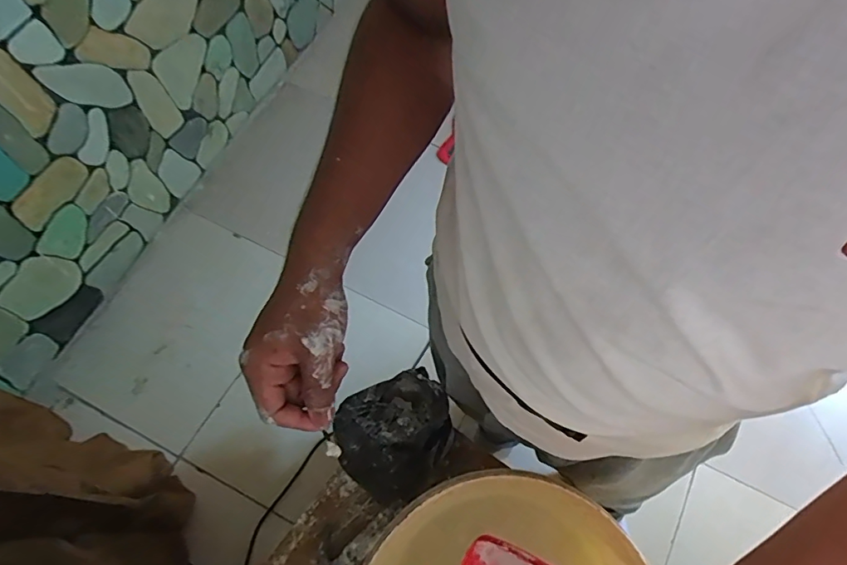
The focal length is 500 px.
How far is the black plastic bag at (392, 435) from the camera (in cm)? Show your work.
Edge pixels: (403, 370), (403, 501)
Actual size ≈ 20.8 cm
Apparent size = 501 - 370 = 131 px
Depth = focal length × actual size / apparent size = 500 × 20.8 / 131 = 79.4 cm
